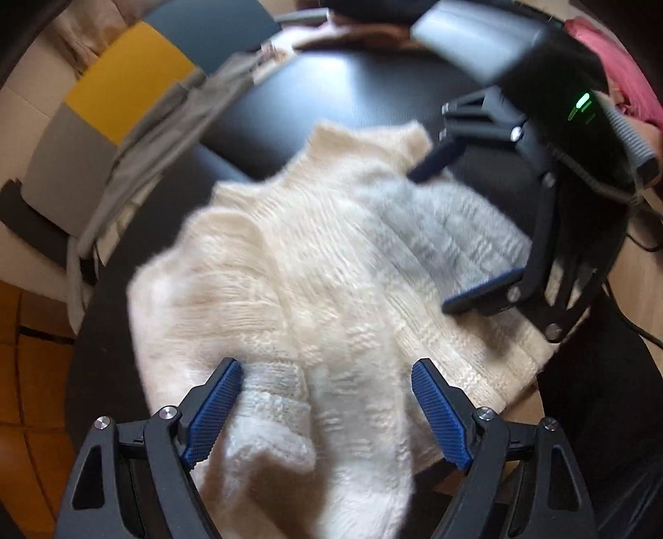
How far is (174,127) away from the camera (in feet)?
1.680

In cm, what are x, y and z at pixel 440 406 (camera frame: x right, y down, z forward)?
(4.4, 4.5, 8.3)

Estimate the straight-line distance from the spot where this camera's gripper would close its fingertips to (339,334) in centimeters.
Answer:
1.5

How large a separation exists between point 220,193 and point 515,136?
0.243m

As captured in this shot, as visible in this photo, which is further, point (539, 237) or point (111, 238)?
point (111, 238)

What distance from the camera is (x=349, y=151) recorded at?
0.638 ft

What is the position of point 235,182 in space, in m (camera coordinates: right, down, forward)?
(-0.105, -0.124, 0.263)

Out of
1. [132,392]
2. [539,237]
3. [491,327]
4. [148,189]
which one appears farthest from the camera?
[148,189]

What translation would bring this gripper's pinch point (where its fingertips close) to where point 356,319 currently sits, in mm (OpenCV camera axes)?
(17, -18, 9)

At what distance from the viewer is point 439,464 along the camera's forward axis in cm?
13.1

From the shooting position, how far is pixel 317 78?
10.97 inches

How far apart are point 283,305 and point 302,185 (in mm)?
105

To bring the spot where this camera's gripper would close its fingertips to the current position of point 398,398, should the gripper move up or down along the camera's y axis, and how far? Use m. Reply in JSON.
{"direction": "down", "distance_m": 0.023}

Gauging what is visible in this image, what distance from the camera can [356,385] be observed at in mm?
128

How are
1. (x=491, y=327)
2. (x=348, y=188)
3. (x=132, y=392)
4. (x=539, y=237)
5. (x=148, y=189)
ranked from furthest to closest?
1. (x=148, y=189)
2. (x=132, y=392)
3. (x=348, y=188)
4. (x=491, y=327)
5. (x=539, y=237)

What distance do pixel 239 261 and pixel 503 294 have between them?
0.153 m

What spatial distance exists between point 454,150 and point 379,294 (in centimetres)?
11.8

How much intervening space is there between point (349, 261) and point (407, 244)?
0.040m

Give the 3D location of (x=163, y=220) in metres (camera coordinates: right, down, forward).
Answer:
(-0.230, -0.098, 0.300)

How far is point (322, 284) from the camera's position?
0.493 ft

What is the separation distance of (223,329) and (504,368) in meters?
0.170

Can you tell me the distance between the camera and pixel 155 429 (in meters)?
0.060

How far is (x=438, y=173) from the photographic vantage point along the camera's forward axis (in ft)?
0.545

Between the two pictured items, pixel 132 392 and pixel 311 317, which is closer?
pixel 311 317

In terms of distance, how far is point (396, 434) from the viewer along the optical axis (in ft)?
0.381

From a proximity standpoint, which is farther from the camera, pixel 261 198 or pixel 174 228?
pixel 174 228

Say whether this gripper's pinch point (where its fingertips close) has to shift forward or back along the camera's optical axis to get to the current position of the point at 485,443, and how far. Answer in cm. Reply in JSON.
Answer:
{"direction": "back", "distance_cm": 7.5}
